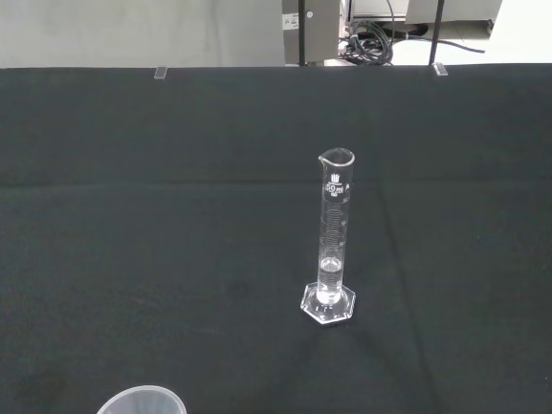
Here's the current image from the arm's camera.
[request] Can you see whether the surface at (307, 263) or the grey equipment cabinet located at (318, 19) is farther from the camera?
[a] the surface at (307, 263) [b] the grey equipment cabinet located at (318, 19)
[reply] b
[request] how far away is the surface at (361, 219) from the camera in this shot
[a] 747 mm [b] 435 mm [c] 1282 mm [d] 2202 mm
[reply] a
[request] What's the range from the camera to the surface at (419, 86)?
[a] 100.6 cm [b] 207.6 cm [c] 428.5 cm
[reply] a
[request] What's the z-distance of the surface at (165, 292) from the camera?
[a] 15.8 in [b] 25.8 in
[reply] b
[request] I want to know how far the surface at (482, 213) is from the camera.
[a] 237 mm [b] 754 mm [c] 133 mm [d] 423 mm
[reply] b
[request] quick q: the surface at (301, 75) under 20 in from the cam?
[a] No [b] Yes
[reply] a
